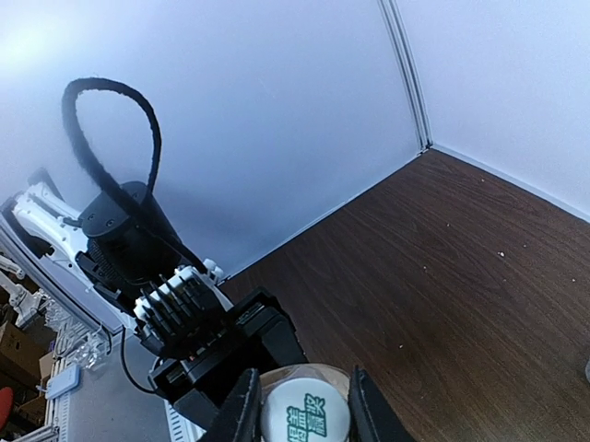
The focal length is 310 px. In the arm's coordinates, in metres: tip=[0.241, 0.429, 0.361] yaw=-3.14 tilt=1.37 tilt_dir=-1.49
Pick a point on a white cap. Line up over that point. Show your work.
White cap: at (304, 409)
Going straight down, the gripper lands at: (304, 386)
Gap right in the picture ~ 0.004 m
Gap up in the picture ~ -0.013 m
Picture right, in the arm's axes = (cos(yaw), sin(yaw)) = (cos(-3.14), sin(-3.14)) = (-1.000, -0.002)
Picture up, in the arm's axes = (-sin(yaw), cos(yaw)) = (0.002, -1.000)
Move = gap right * picture right + gap up * picture up = 0.004 * (-1.000, -0.002) + (-0.013) * (0.002, -1.000) = (-0.004, 0.013) m
Target = tip + move = (0.241, 0.429) + (-0.004, 0.013) = (0.237, 0.442) m
Distance to move = sqrt((-0.004)**2 + 0.013**2) = 0.014 m
Lined up already (within 0.02 m)? 0.014 < 0.02, so yes
